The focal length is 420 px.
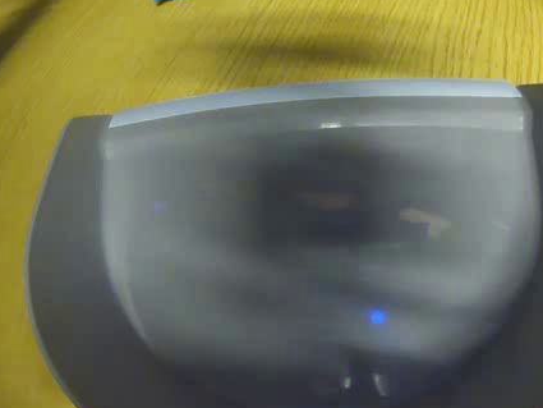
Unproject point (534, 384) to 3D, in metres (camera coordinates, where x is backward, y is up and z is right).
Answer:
(-0.086, -0.055, 0.074)

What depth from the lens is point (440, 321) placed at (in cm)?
12.5

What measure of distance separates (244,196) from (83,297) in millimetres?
76

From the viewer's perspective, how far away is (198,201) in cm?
16.0

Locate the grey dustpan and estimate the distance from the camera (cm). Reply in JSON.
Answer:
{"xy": [317, 265], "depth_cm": 14.2}

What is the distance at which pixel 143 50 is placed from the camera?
0.210 meters

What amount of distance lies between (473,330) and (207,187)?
0.381 feet

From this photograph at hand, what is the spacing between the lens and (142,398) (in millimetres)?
115

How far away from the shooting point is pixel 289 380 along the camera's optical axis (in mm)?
127

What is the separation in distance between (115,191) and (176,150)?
34 millimetres

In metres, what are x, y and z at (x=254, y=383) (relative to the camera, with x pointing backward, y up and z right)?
(-0.129, -0.070, -0.007)

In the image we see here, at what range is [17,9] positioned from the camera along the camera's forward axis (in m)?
0.291

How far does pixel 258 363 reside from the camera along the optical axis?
132 mm

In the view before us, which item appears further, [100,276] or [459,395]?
[100,276]

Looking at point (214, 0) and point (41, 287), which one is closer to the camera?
point (41, 287)

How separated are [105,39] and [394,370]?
0.255 meters

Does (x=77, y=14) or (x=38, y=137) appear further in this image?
(x=77, y=14)

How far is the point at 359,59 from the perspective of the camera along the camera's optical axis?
17.8 centimetres
